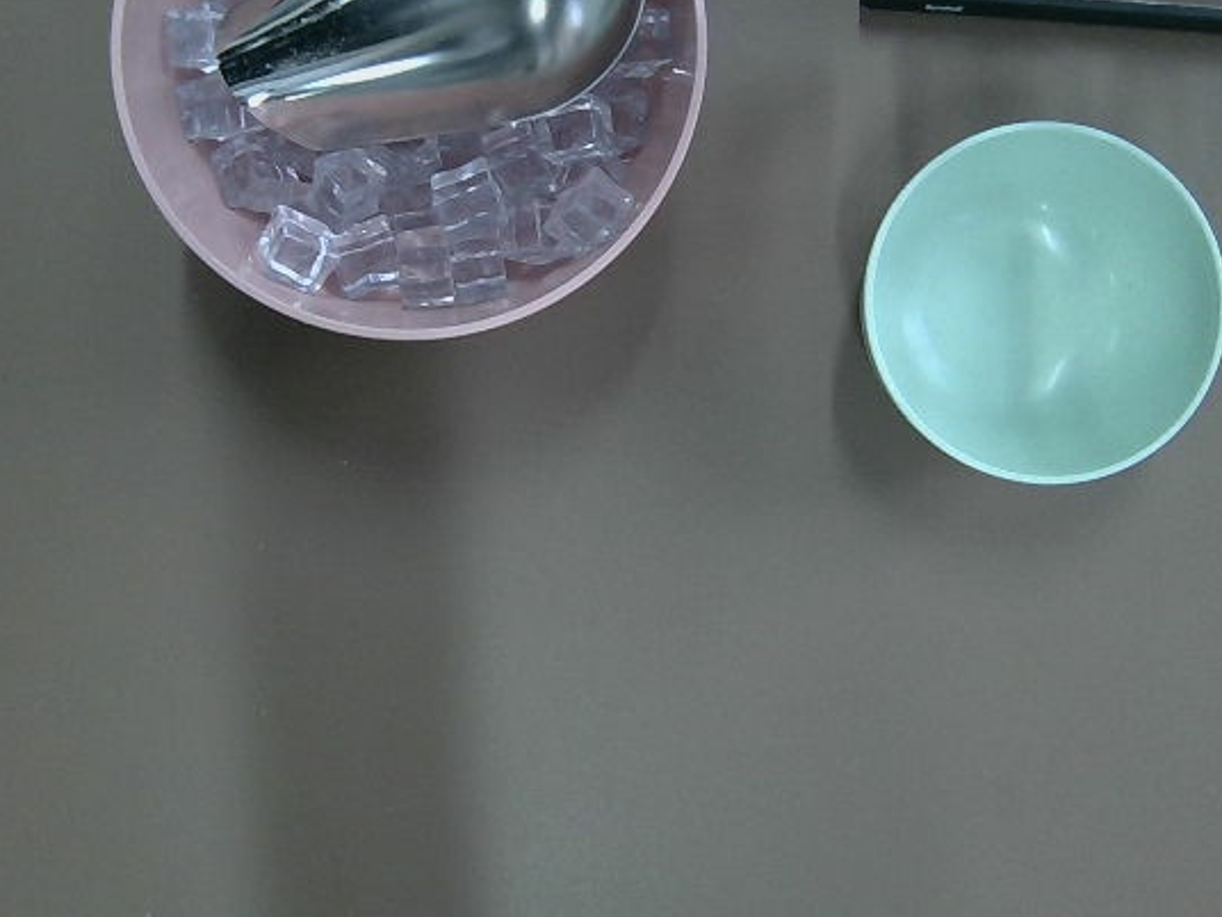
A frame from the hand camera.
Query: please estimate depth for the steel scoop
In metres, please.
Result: 0.339m
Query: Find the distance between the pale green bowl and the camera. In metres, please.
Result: 0.437m
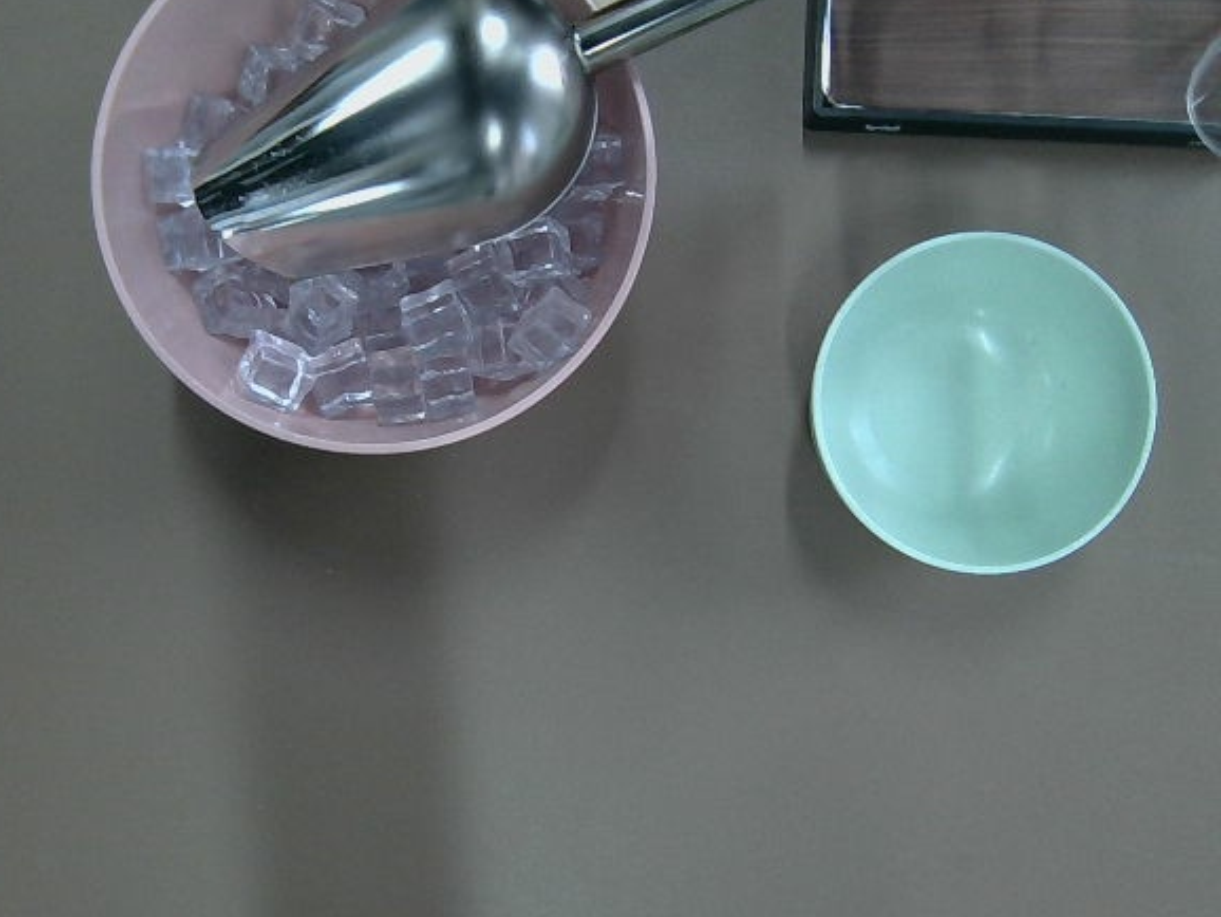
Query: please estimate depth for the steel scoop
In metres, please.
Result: 0.330m
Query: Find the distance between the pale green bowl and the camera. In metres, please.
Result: 0.430m
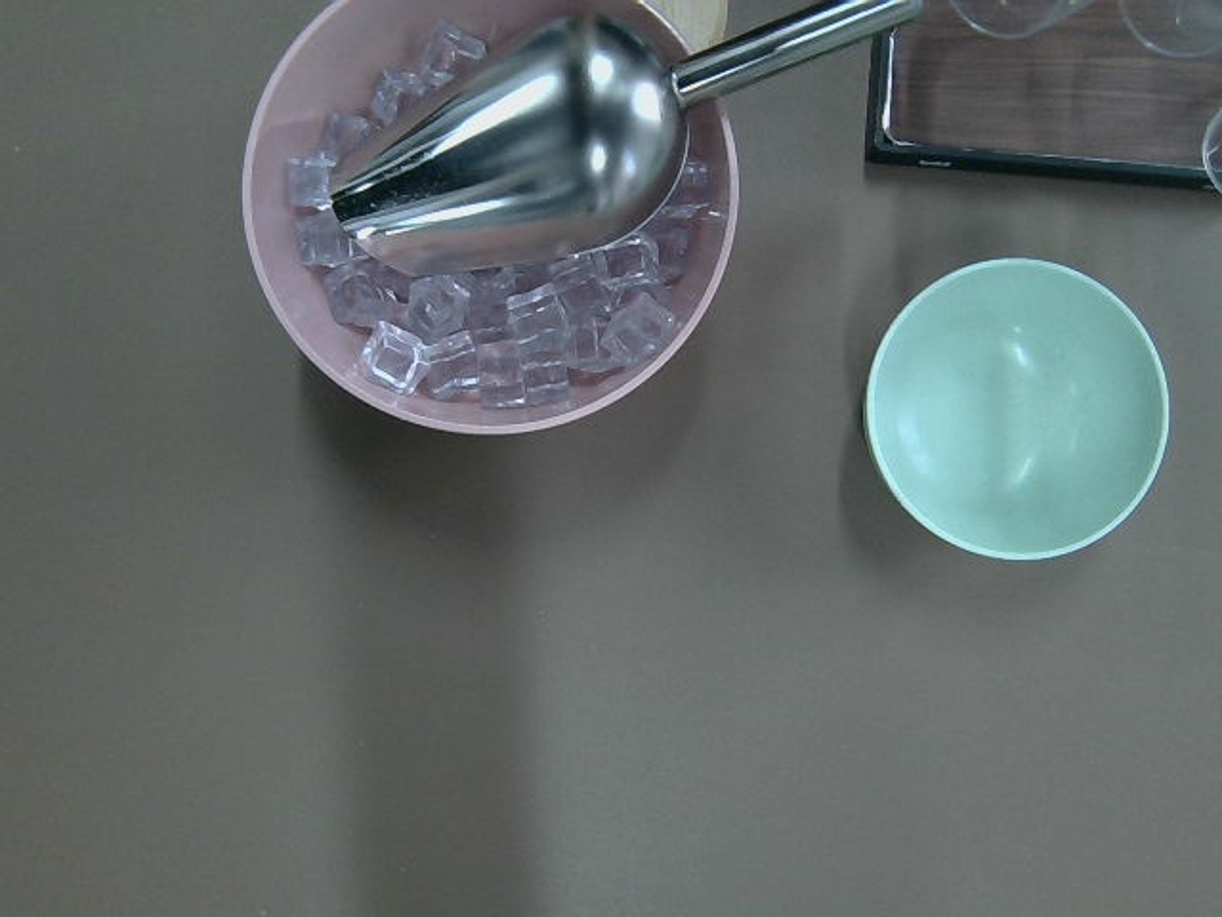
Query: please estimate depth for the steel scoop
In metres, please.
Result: 0.340m
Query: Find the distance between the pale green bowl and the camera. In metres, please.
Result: 0.440m
